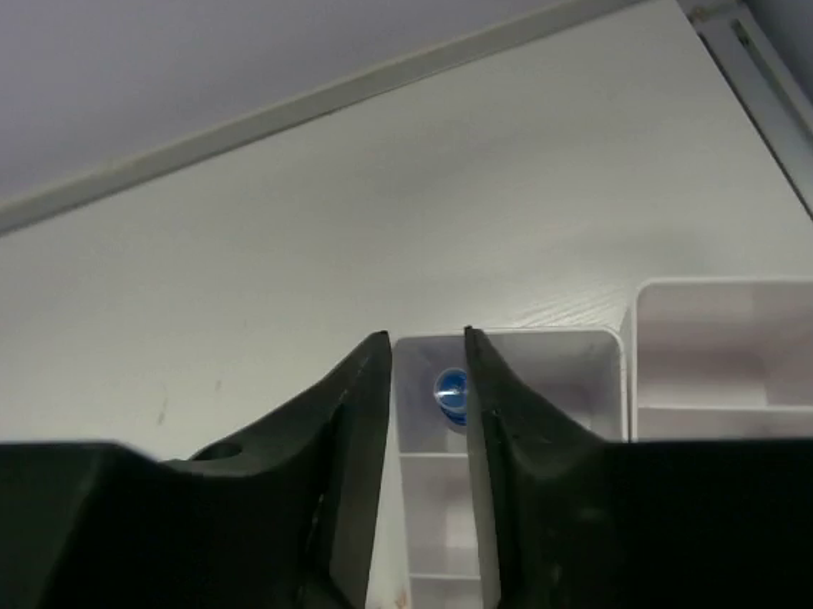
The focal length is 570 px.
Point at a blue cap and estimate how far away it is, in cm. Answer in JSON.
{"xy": [451, 390], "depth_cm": 22.5}
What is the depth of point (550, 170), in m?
0.392
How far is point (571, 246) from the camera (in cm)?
37.2
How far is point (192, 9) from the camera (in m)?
0.372
